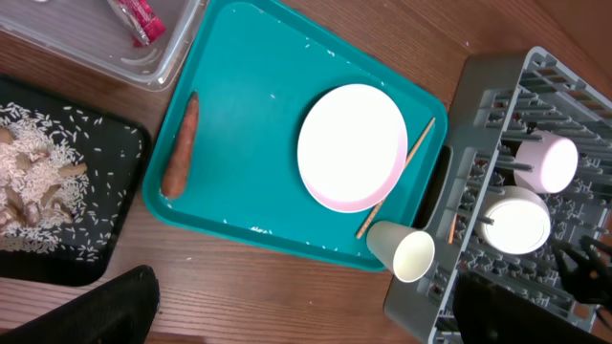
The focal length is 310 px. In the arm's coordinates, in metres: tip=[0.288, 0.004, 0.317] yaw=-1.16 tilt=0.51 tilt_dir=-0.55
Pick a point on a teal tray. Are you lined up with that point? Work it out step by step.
Teal tray: pixel (269, 61)
Spot straight below the gripper: (198, 158)
Offset right in the picture ≈ 0.092 m
Offset up in the picture ≈ 0.121 m
Picture right, in the arm's axes = (cos(yaw), sin(yaw)) = (cos(-1.16), sin(-1.16)) = (0.399, -0.917)
Picture up, in the arm's axes = (-sin(yaw), cos(yaw)) = (0.917, 0.399)
Move = offset right × picture right + offset up × picture up = 0.092 × (0.399, -0.917) + 0.121 × (0.917, 0.399) = (0.148, -0.036) m
Goal = tip + move = (0.288, 0.004) + (0.148, -0.036) = (0.436, -0.032) m
Distance to move = √(0.148² + (-0.036)²) = 0.152 m
Lined up (within 0.02 m)? 0.152 ≥ 0.02, so no
